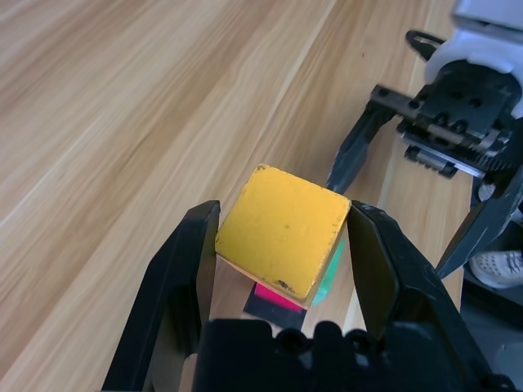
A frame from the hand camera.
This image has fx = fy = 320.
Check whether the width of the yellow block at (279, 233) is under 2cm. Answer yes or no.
No

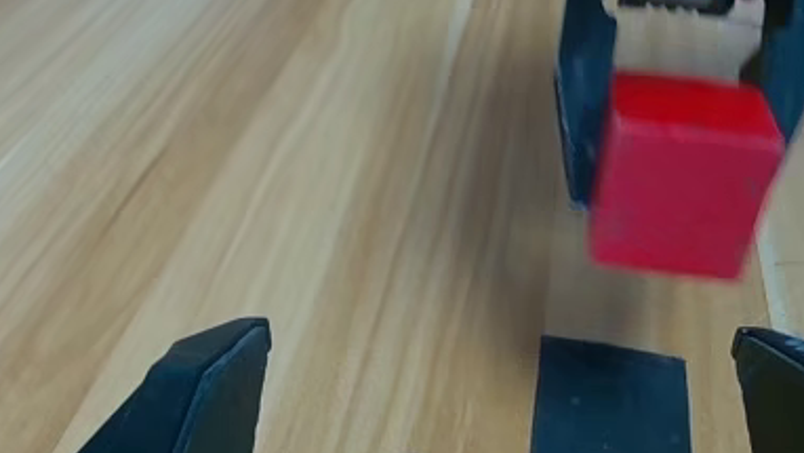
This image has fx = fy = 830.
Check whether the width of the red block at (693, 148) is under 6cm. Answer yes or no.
Yes

